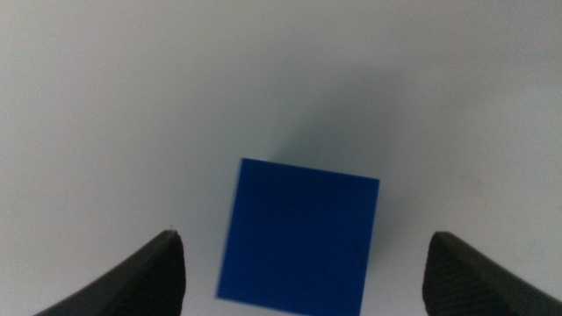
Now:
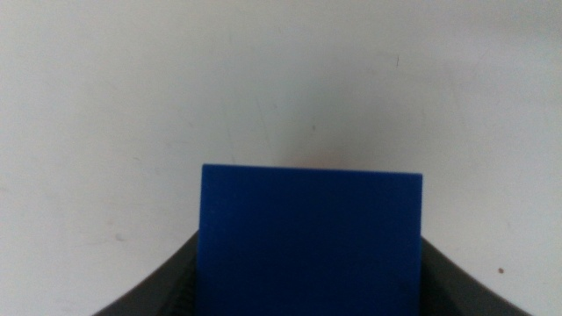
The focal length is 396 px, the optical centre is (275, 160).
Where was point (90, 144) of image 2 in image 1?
out of view
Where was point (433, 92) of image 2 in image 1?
out of view
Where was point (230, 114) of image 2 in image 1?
out of view
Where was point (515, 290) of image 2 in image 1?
out of view
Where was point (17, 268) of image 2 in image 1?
out of view
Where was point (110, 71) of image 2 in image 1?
out of view
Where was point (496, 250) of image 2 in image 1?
out of view
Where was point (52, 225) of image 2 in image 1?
out of view
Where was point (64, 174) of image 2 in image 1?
out of view
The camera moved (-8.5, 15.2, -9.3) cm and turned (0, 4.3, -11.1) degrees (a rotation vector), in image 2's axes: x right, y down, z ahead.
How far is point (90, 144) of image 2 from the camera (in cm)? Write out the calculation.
Match in image 1: out of view, so can't triangulate
Estimated depth ~ 25.8 cm
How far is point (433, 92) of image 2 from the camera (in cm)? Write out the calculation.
Match in image 1: out of view, so can't triangulate
Estimated depth ~ 26.8 cm
